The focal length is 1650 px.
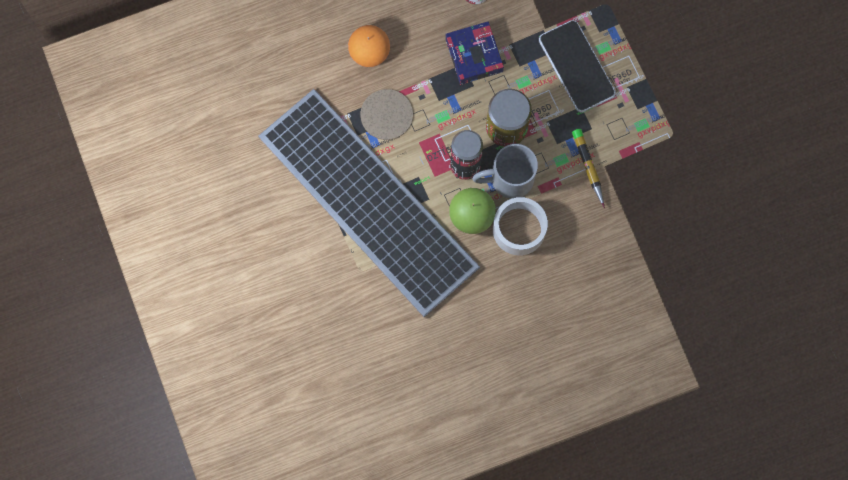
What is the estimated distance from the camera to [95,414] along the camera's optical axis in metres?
3.58

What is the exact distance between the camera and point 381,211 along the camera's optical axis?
112.35 inches

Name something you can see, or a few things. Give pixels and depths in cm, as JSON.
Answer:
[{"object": "mug", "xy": [511, 171], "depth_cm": 288.3}, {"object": "marker", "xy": [588, 164], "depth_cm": 287.4}]

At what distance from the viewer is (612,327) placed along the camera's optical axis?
282.6 cm

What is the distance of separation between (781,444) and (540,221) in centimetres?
102.9

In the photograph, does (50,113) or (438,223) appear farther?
(50,113)

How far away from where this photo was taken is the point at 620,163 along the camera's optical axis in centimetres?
370.5

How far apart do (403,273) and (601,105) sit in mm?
465

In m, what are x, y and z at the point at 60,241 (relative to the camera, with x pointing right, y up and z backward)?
(-0.808, -0.003, -3.662)

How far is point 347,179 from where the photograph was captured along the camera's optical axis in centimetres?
286.7

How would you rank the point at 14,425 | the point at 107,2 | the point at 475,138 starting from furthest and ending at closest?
the point at 14,425
the point at 107,2
the point at 475,138

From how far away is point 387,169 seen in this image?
287.4cm

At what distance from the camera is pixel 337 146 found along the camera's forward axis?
9.448ft

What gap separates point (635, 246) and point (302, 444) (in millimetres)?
667

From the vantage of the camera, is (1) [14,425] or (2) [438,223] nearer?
(2) [438,223]

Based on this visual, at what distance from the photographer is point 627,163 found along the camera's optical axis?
370.5 cm

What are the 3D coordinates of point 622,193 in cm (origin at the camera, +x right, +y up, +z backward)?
(44.4, 10.4, -369.0)

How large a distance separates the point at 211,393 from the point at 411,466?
1.186 feet
